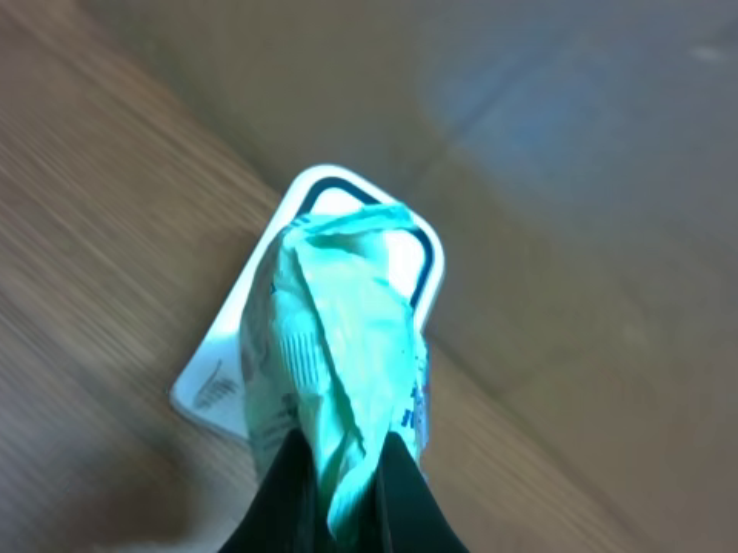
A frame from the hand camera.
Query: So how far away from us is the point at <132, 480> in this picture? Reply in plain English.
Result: Estimated at 21.1cm.
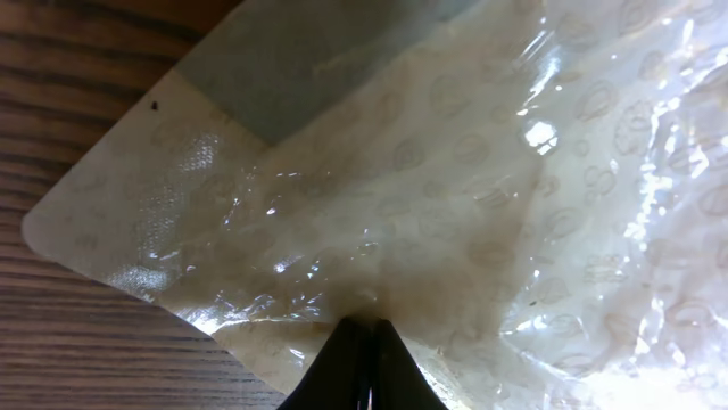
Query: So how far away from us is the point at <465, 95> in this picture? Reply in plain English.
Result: Estimated at 7.0cm.
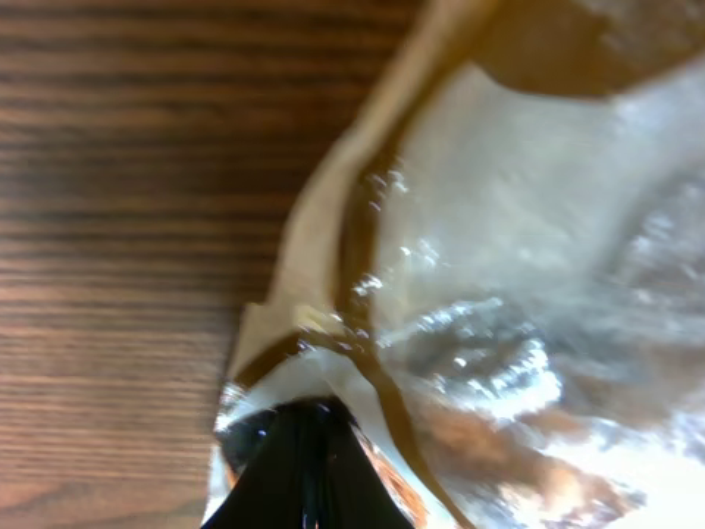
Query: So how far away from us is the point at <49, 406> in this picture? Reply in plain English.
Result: Estimated at 9.9cm.
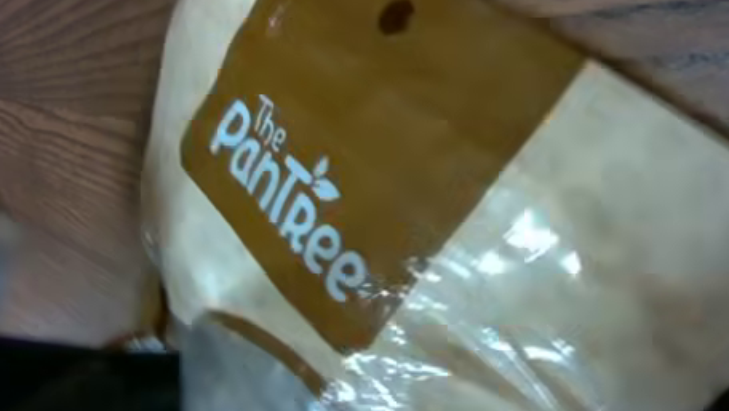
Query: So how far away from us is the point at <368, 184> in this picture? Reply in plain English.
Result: Estimated at 10.6cm.
